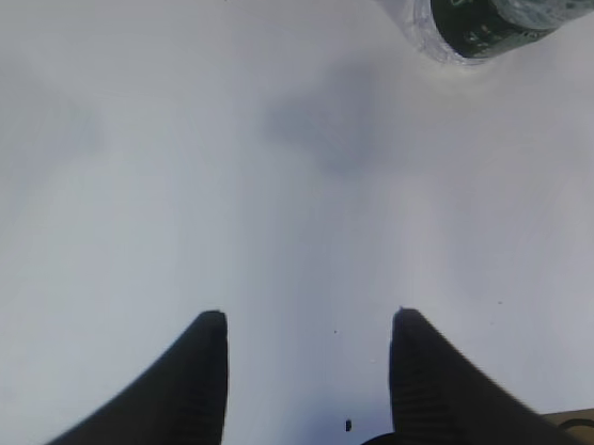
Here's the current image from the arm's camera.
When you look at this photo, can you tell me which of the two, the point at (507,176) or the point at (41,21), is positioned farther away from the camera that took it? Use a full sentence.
Between the point at (41,21) and the point at (507,176), the one that lies farther from the camera is the point at (507,176).
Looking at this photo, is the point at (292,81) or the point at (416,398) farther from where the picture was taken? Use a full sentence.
Between the point at (292,81) and the point at (416,398), the object deeper in the scene is the point at (292,81).
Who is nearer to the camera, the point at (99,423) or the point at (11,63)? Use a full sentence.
Between the point at (11,63) and the point at (99,423), the nearer to the camera turns out to be the point at (99,423).
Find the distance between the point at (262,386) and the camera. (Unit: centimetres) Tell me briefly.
The depth of the point at (262,386) is 29.6 cm.
